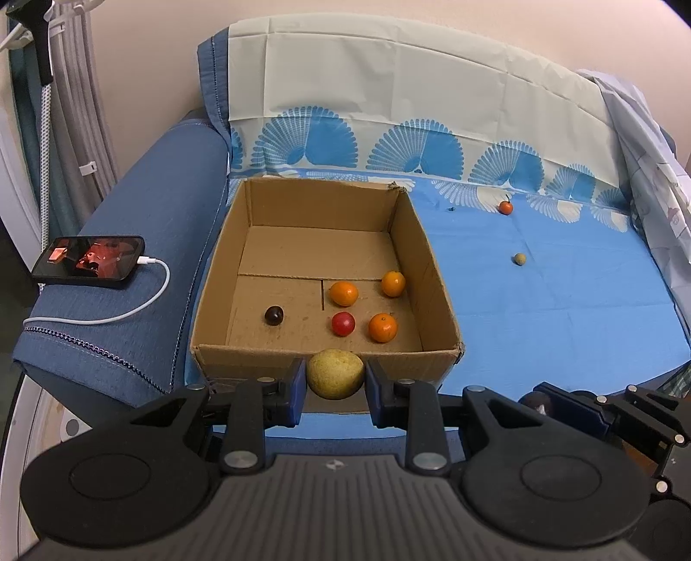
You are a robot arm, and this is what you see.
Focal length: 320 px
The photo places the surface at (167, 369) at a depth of 33.6 cm.
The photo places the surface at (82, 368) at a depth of 23.0 cm.
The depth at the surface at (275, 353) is 29.3 cm.
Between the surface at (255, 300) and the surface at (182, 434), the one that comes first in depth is the surface at (182, 434).
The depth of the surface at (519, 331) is 49.1 cm.
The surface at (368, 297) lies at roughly 48.8 cm from the camera.
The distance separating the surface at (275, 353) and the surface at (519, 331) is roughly 42.2 cm.
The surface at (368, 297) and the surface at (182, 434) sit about 43.1 cm from each other.
